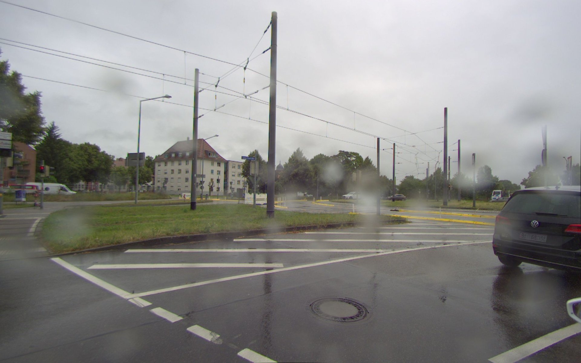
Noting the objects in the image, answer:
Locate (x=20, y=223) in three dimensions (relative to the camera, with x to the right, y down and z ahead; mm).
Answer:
(-9488, 1341, 10392)

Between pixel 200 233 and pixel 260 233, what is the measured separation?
5.61ft

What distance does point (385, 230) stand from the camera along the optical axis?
10088 millimetres

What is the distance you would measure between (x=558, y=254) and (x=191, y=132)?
18.3 m

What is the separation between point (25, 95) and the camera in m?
23.6

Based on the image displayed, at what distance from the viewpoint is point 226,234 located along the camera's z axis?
26.5 ft

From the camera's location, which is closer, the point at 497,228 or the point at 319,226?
the point at 497,228

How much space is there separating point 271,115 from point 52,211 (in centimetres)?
1199

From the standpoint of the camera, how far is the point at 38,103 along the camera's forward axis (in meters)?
24.2

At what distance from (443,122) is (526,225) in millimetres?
25118

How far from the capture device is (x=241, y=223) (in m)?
8.93

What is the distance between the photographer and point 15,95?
73.7ft

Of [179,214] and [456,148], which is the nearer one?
[179,214]

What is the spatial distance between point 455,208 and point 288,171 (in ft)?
184

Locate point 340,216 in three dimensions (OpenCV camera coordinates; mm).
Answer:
(1897, 1238, 11843)

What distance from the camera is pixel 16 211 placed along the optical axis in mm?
14839

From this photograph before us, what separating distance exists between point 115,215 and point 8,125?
20.9 meters

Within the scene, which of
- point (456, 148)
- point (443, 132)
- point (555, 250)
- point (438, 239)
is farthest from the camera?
point (456, 148)

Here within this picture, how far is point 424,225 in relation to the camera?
1117 centimetres

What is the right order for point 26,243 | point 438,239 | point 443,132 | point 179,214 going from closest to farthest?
point 26,243
point 438,239
point 179,214
point 443,132

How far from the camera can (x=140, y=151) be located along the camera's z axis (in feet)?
92.6

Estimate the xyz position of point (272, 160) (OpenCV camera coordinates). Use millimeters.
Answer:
(-859, -931, 12532)

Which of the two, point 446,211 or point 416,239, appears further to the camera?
point 446,211
